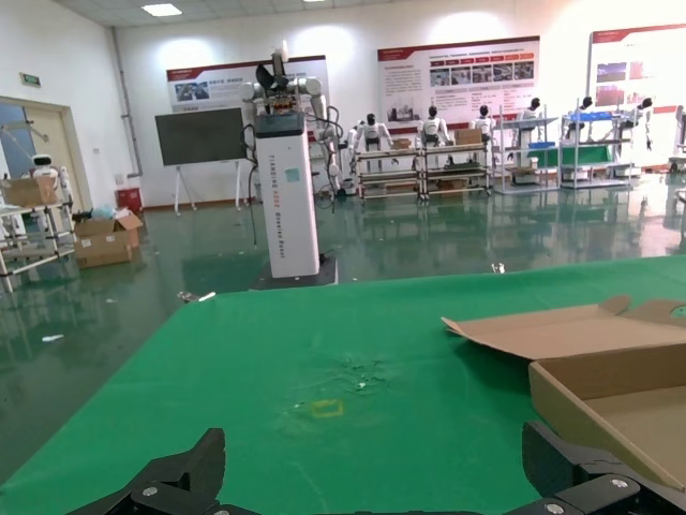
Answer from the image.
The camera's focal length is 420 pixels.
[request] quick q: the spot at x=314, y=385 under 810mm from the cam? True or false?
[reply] true
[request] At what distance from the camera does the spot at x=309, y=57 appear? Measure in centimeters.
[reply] around 633.7cm
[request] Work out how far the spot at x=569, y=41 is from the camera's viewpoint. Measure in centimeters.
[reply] around 615.4cm
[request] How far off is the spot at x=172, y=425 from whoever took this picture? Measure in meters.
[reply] around 0.513m
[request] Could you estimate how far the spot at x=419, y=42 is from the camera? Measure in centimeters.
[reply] around 627.8cm
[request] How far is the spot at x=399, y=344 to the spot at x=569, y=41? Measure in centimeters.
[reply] around 721.2cm
